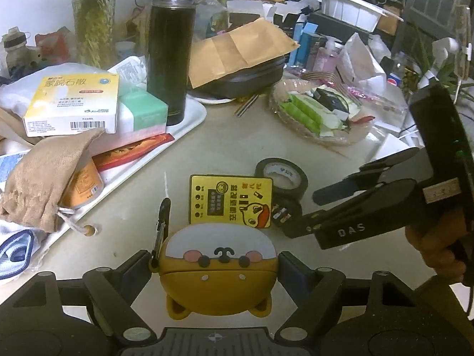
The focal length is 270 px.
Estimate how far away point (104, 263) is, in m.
0.243
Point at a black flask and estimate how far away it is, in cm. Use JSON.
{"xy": [172, 18], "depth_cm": 29.4}
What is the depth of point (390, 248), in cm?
29.8
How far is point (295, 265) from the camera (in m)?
0.121
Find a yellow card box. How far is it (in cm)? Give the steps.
Location: (219, 199)
Edge pixels: (190, 198), (271, 203)
Span in the image = sqrt((271 - 190)**2 + (203 - 198)**2) = 81 px
Real span ~ 8.4 cm
Distance from the camera = focal length * real span / span in the image = 270 * 8.4 / 81 = 28.0 cm
